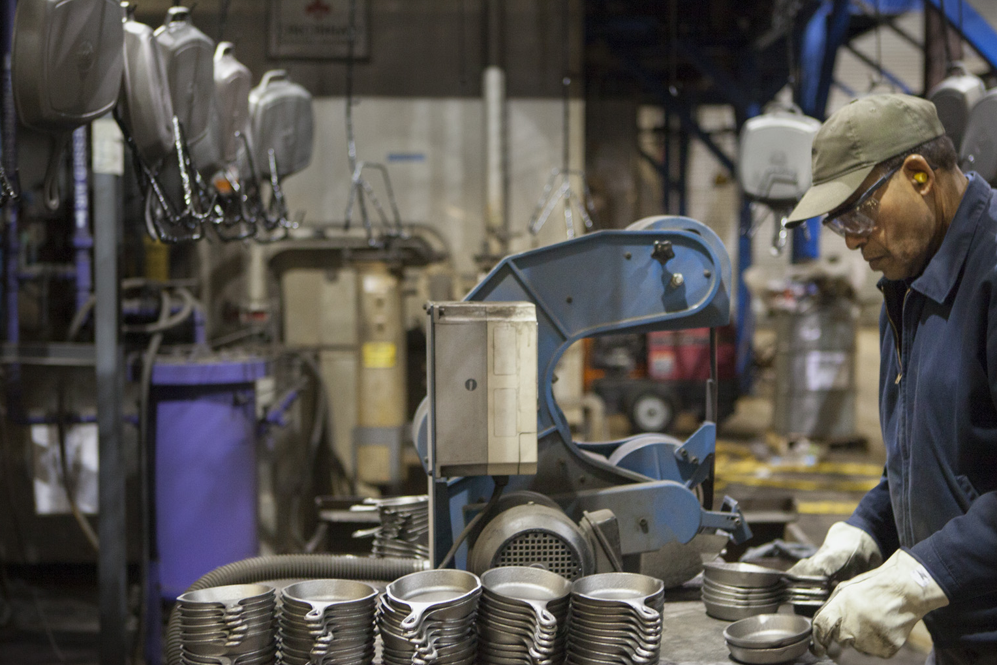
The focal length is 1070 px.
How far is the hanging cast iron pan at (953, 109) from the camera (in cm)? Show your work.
Edge pixels: (957, 61), (959, 147)
True span: about 35.8 cm
Span in pixels = sqrt((959 - 957)^2 + (147 - 61)^2) = 86 px
Distance from the camera = focal length * true span / span in pixels = 1070 * 35.8 / 86 = 445.4 cm
